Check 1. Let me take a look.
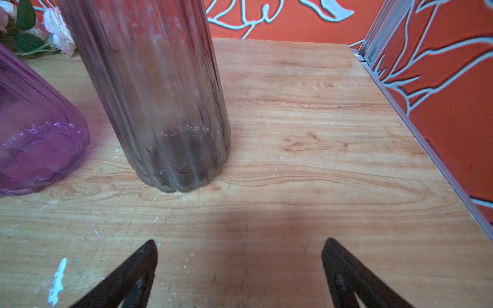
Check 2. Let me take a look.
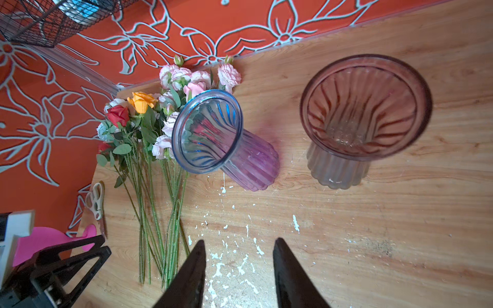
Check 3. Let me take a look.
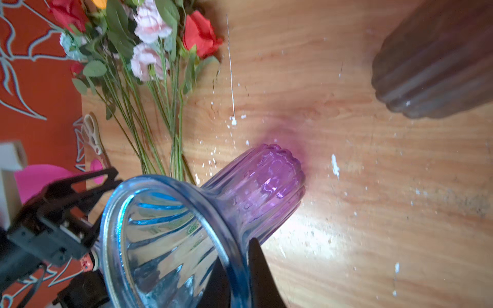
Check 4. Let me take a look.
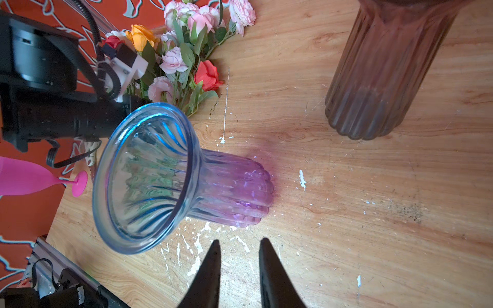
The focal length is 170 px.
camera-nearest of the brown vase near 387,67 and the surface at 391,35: The surface at 391,35
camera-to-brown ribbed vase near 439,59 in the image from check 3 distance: 5 in
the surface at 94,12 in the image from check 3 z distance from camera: 13 in
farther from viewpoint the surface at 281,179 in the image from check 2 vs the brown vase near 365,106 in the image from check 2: The surface at 281,179 in the image from check 2
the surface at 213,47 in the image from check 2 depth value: 21 in
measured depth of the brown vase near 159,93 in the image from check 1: 4 in
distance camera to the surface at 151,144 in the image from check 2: 21 in
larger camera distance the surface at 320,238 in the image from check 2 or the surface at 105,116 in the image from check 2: The surface at 105,116 in the image from check 2
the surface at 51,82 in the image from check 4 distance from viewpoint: 8 in
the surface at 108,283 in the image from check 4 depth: 16 in
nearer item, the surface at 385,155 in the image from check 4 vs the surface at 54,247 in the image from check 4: The surface at 385,155 in the image from check 4
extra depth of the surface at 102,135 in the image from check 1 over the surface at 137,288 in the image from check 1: 5 in
